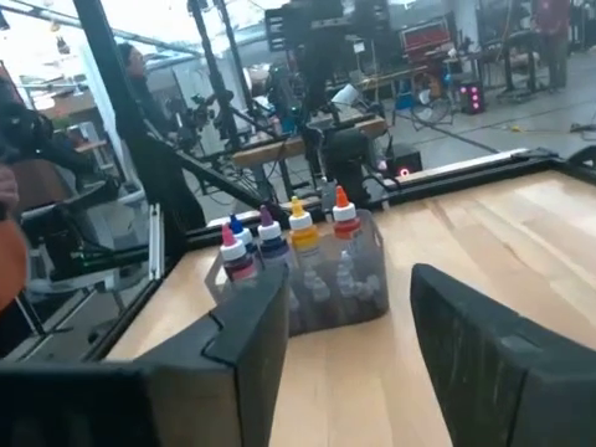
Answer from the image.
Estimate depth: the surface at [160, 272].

28.7 inches

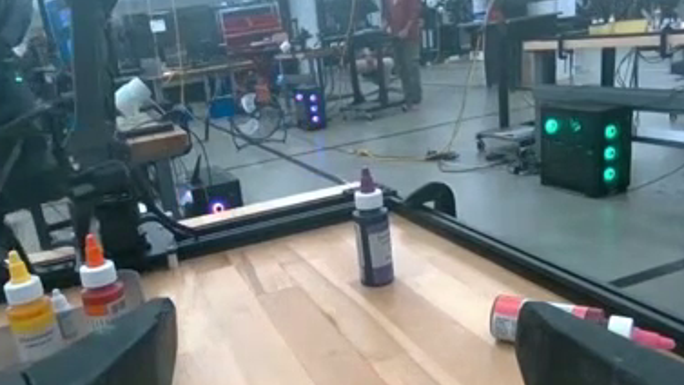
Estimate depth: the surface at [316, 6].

184.7 inches

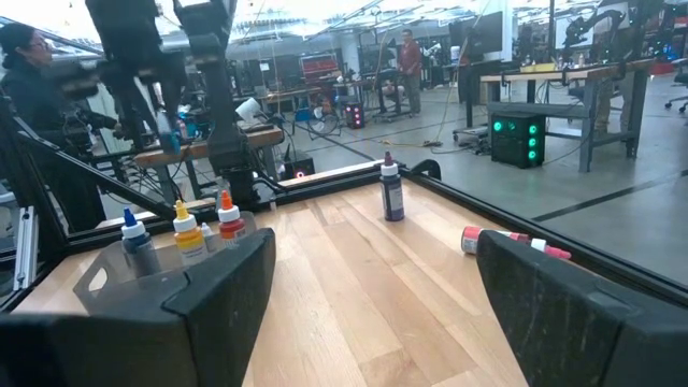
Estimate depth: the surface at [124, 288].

14.5 inches

